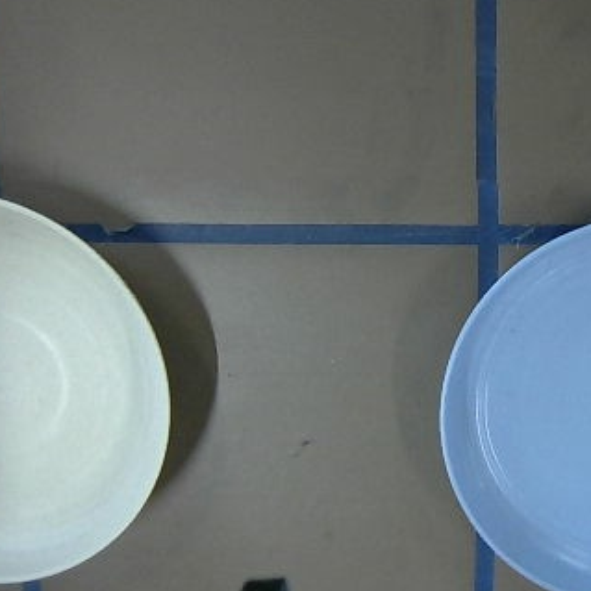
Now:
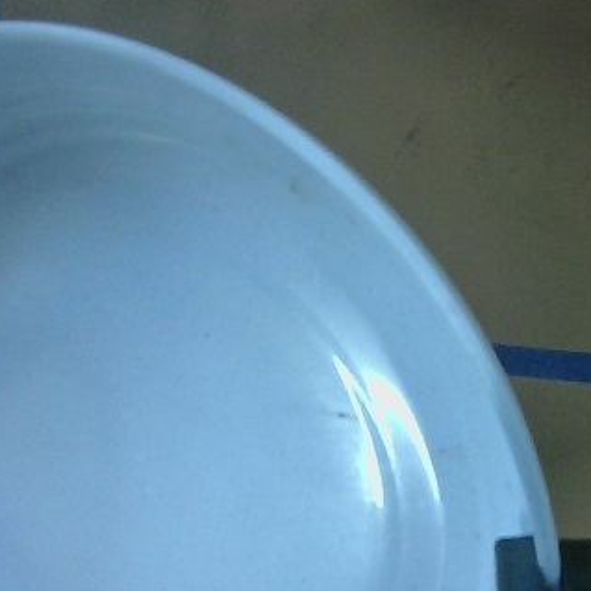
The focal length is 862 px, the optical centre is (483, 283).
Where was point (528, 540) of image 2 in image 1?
on the gripper
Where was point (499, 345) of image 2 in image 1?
out of view
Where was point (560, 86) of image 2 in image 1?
out of view
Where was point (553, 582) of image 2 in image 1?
on the gripper
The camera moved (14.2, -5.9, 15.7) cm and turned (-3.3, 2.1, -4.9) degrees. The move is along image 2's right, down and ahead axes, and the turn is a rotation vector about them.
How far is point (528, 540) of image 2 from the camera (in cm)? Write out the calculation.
In image 1: it moves with the camera, so can't triangulate
Depth by eye ≈ 15.5 cm
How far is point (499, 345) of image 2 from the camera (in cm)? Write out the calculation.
In image 1: out of view, so can't triangulate
Depth by eye ≈ 26.8 cm
